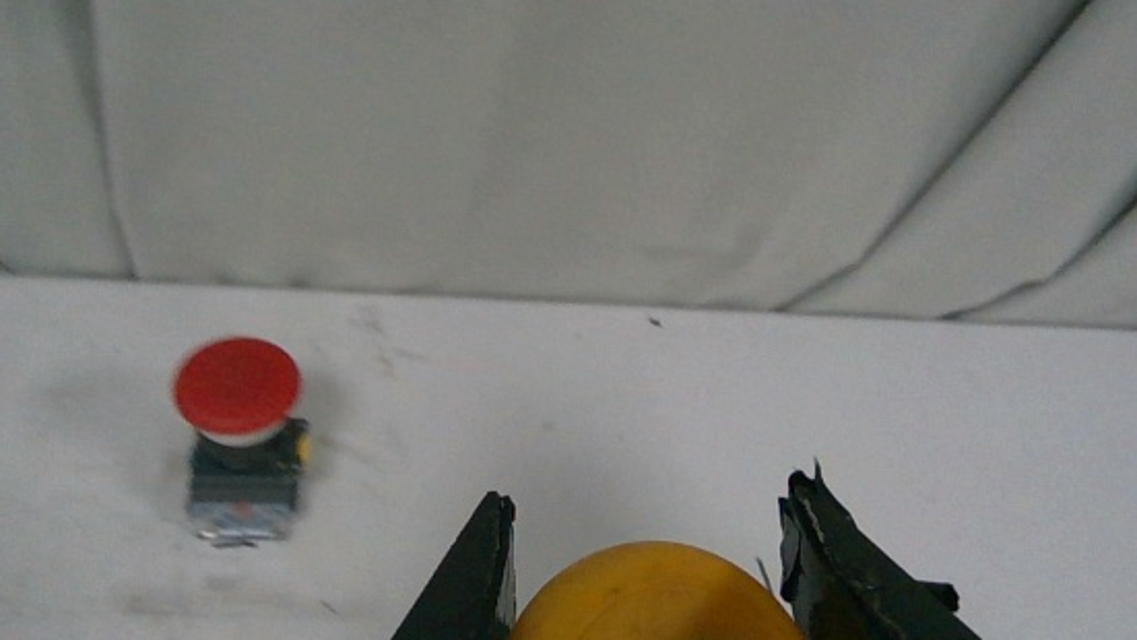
* **the red button near x=240, y=385 physical width:** 37 mm
* **the red button near x=240, y=385 distance from lens:** 252 mm
